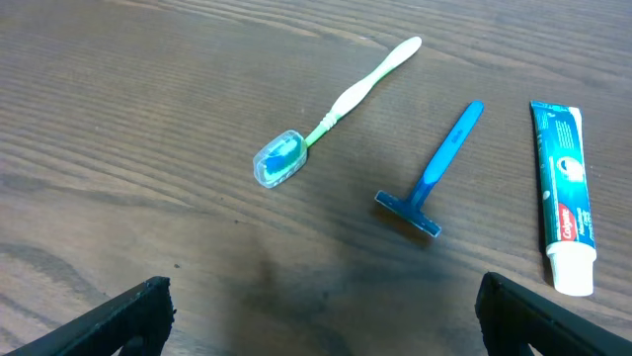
Would turning the camera left swing it away from or toward the teal Colgate toothpaste tube? away from
To tow the teal Colgate toothpaste tube toward the nearer side edge of the picture, do you pull it right? yes
